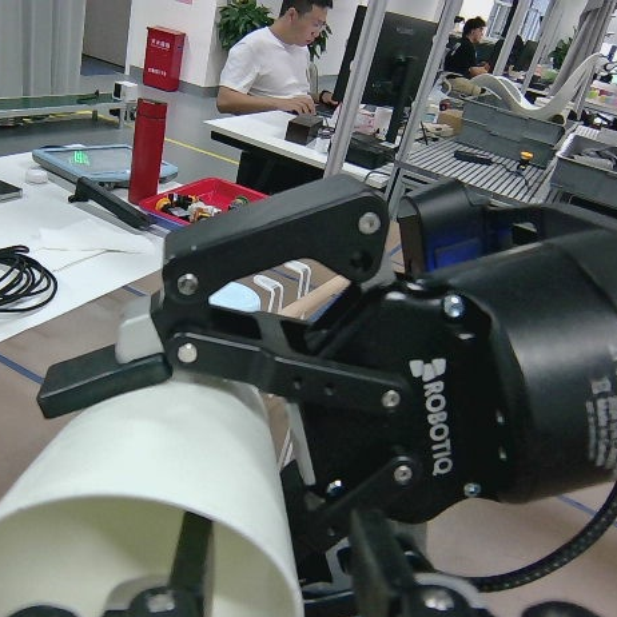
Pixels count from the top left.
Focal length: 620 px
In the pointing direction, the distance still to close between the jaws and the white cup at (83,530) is 0.02 m.
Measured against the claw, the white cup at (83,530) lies left.
